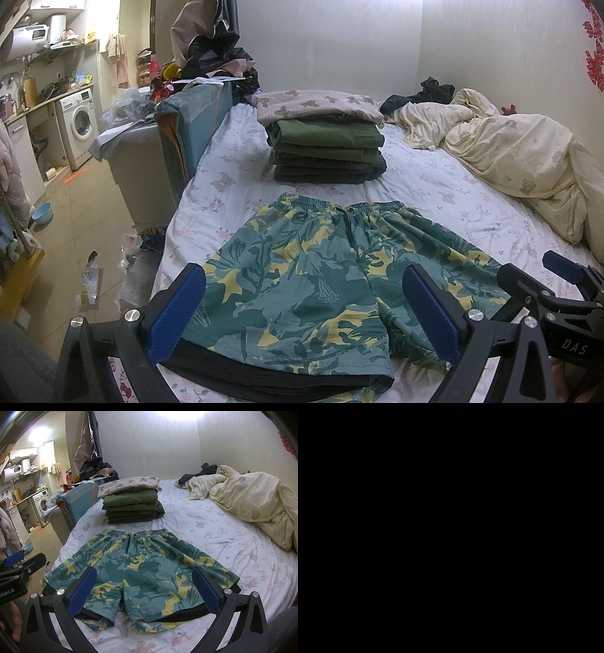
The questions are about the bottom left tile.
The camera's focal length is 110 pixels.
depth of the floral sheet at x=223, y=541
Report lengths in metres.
0.386 metres
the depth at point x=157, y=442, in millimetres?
1278 millimetres
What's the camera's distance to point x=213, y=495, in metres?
0.719 metres
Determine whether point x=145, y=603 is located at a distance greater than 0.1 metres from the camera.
yes
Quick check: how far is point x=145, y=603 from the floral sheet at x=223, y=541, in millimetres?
379 millimetres
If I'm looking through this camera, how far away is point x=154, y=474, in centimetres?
157.0 centimetres
